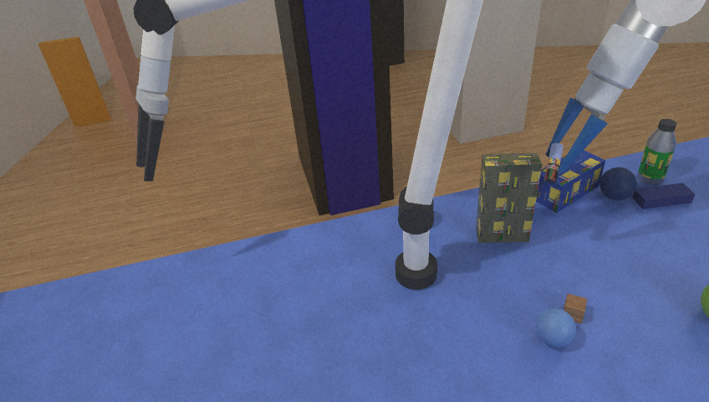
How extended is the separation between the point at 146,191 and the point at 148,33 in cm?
216.5

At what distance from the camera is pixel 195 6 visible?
740mm

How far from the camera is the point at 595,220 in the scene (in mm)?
1029

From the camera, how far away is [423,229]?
840 mm

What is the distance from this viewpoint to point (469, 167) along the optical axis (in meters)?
2.739

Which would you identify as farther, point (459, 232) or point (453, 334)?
point (459, 232)

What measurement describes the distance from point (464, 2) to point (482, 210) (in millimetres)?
422

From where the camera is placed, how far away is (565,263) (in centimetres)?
94.5

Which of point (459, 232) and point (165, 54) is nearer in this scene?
point (165, 54)

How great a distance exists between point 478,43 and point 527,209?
1.851 meters

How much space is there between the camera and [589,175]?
1.062m

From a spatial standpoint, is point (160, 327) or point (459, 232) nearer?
point (160, 327)

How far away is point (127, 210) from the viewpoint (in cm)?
265.7

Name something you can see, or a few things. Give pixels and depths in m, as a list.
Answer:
- box (507,197): 0.934 m
- ball (618,183): 1.032 m
- block (663,196): 1.040 m

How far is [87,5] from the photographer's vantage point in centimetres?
250.3

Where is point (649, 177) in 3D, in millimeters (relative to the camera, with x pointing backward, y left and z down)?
(-1098, -610, -49)

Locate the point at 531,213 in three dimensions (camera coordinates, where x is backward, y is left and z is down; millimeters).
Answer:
(-953, -318, 22)

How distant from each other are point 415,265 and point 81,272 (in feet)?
6.324
